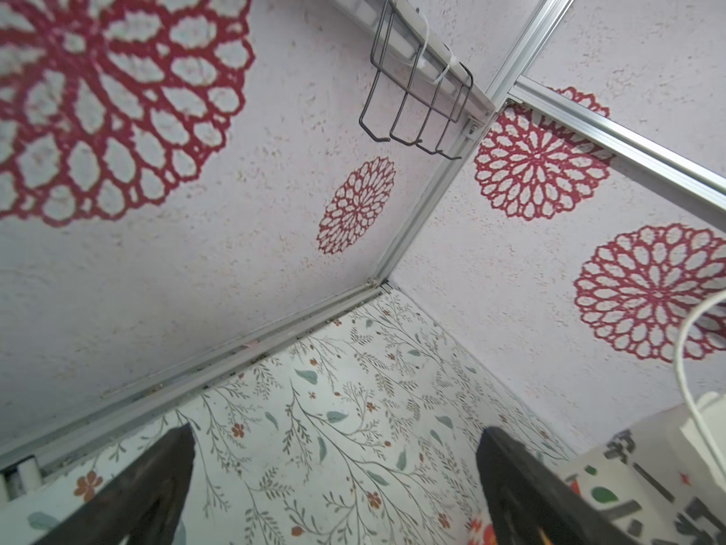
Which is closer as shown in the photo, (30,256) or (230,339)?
(30,256)

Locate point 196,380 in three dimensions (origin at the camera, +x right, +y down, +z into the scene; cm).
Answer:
(-19.1, 11.5, 33.4)

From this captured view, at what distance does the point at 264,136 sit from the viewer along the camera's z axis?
266 millimetres

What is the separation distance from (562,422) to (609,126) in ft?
1.626

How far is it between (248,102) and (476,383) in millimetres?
564

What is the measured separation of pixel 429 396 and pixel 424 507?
0.157 meters

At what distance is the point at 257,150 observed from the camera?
269 mm

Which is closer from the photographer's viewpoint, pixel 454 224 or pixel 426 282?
pixel 454 224

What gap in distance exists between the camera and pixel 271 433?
0.326 metres

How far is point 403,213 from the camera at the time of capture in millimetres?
650

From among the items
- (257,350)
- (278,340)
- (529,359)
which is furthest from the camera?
(529,359)

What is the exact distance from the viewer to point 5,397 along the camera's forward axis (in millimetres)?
224

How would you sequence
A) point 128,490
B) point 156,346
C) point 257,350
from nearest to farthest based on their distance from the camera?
point 128,490, point 156,346, point 257,350

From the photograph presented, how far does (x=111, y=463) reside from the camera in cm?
23.5

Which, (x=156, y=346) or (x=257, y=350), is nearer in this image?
(x=156, y=346)

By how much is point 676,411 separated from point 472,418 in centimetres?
34.4

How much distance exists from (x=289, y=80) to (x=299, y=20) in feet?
0.130

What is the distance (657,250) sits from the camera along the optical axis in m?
0.522

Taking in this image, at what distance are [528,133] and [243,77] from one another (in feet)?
1.748

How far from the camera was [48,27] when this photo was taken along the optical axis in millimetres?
132

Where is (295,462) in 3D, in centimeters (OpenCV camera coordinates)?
(-7.3, 18.7, 31.8)

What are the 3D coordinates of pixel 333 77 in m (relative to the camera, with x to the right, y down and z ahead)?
(-0.029, -0.172, 0.285)

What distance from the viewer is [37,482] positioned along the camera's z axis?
20.9 centimetres
